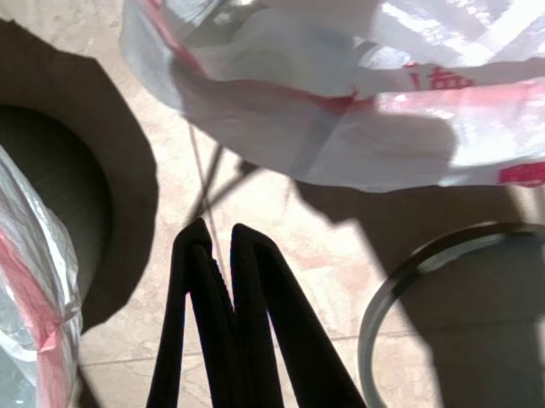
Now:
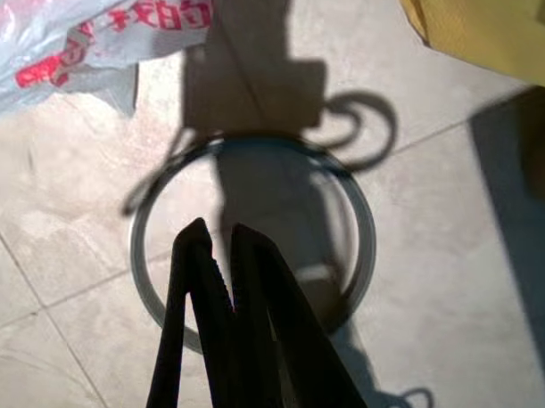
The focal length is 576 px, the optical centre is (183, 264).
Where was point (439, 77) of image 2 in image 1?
out of view
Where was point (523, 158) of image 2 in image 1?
out of view
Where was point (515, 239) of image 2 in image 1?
out of view
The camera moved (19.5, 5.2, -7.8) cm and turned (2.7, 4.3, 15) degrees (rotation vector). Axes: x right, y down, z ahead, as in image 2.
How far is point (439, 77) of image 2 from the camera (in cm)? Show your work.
Same point in image 1: out of view, so can't triangulate
Depth ≈ 55.6 cm
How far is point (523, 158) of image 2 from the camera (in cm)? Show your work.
Same point in image 1: out of view, so can't triangulate
Depth ≈ 58.1 cm
